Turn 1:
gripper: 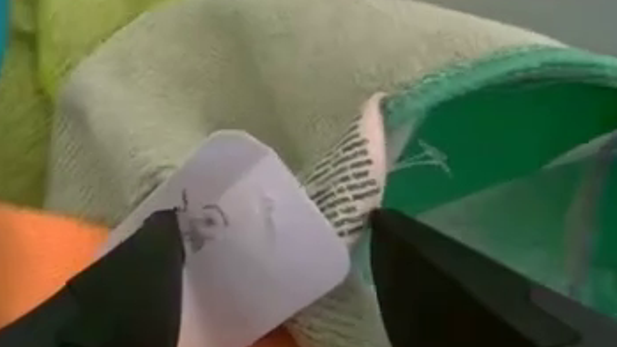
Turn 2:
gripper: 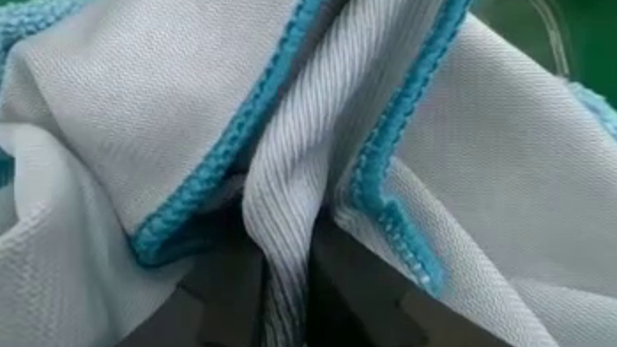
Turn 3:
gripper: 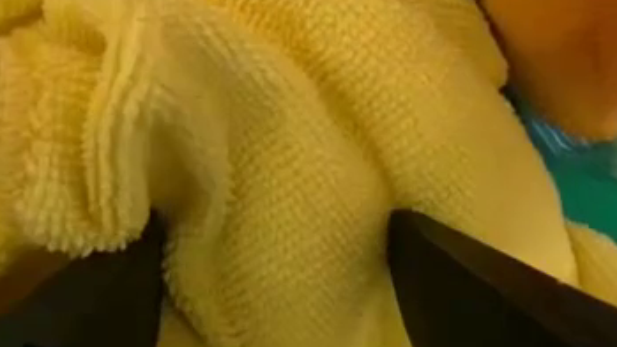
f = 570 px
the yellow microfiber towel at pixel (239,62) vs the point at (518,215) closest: the yellow microfiber towel at pixel (239,62)
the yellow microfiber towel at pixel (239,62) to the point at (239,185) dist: 1.9 cm
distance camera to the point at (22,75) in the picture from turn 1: 15.9 cm
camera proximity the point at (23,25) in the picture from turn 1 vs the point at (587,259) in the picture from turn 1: the point at (23,25) in the picture from turn 1
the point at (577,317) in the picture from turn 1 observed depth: 7.1 cm
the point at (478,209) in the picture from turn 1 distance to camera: 22.8 cm
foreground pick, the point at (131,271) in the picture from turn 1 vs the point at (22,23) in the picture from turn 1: the point at (131,271) in the picture from turn 1
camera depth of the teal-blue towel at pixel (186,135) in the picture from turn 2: 9.4 cm
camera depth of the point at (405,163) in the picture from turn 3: 10.3 cm
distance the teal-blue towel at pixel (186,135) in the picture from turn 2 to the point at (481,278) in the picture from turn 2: 6.1 cm
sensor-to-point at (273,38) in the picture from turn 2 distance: 9.5 cm
